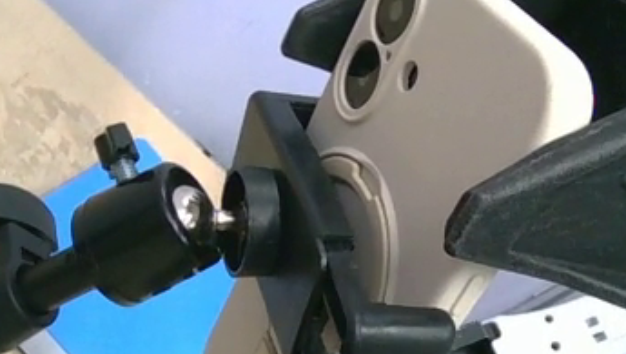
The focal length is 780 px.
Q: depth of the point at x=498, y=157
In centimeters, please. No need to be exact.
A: 15 centimeters
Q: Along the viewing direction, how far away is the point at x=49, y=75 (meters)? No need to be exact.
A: 0.54 meters
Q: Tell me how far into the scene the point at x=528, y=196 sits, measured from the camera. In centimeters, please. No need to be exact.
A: 14 centimeters
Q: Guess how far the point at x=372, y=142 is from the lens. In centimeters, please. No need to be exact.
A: 18 centimeters
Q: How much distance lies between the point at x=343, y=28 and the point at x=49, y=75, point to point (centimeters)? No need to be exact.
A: 39 centimeters
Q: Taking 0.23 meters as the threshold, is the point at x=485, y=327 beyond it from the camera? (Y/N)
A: Y
